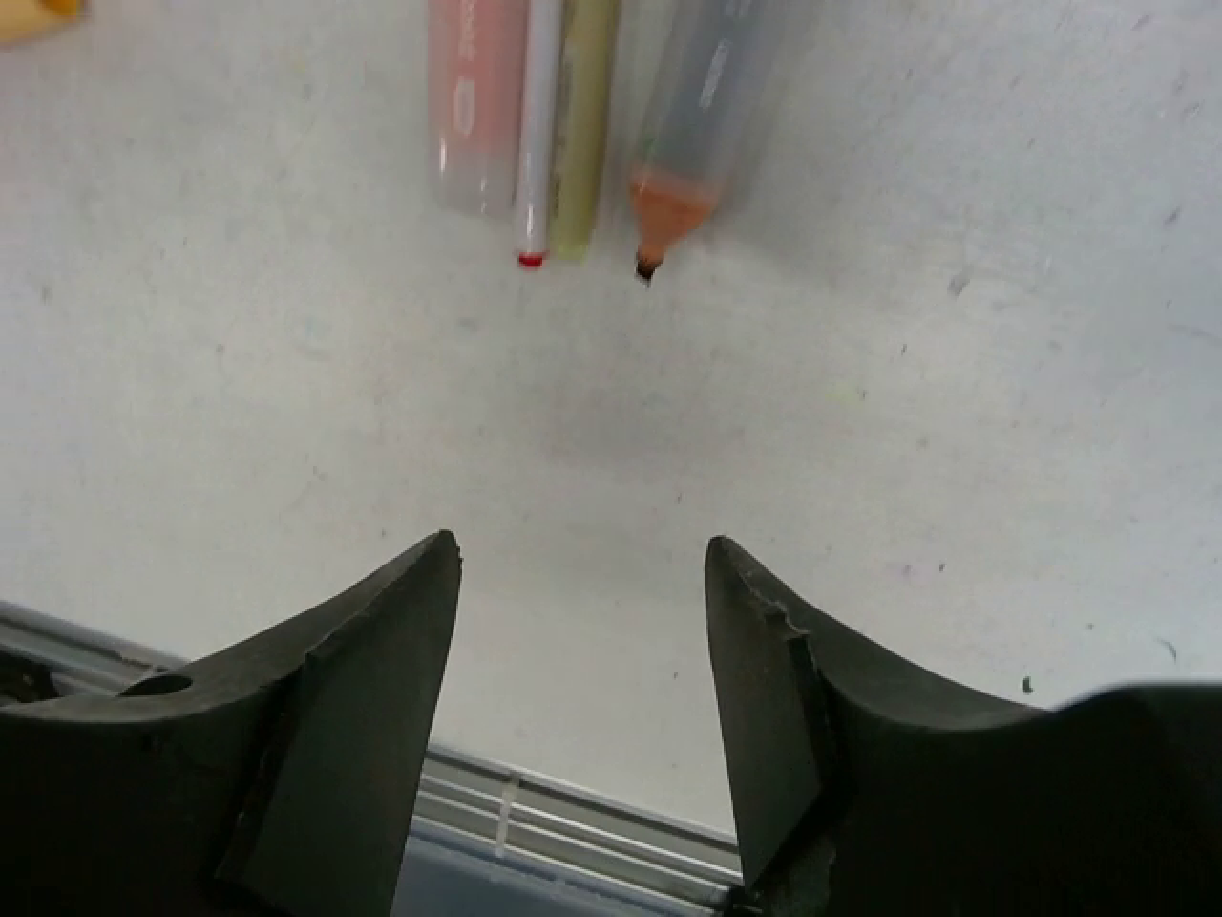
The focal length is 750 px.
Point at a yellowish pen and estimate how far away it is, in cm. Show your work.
Position in the image: (585, 115)
Opposite edges: (557, 126), (607, 131)
Apparent size = sqrt((607 - 557)**2 + (131 - 126)**2) = 50 px
Actual size ~ 1.2 cm
Distance = focal length * actual size / apparent size = 750 * 1.2 / 50 = 18.0 cm
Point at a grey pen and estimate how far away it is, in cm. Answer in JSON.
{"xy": [703, 96], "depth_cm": 16.9}
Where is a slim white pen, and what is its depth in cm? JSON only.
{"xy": [541, 134], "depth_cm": 18.6}
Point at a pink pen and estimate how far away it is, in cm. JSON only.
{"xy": [474, 96], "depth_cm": 17.9}
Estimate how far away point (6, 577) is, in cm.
37.8
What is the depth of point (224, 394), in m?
0.272
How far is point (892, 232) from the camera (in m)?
0.190
